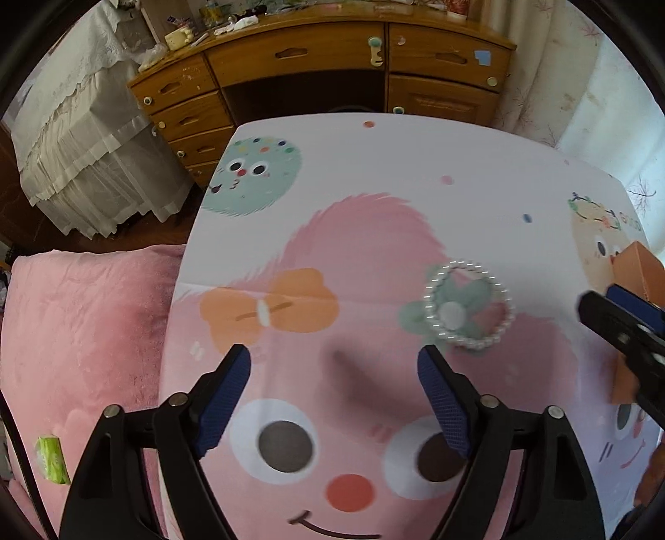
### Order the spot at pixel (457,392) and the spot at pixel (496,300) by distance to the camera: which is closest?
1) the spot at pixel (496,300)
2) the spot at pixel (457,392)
2)

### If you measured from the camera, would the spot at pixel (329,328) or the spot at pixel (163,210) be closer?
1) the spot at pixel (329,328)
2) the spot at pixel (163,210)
1)

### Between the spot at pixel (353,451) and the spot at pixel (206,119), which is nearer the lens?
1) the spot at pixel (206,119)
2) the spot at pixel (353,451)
2)

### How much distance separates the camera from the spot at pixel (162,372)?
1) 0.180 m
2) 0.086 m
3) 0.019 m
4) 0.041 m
1)

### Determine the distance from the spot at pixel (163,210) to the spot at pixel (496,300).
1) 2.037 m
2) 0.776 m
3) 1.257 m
3)

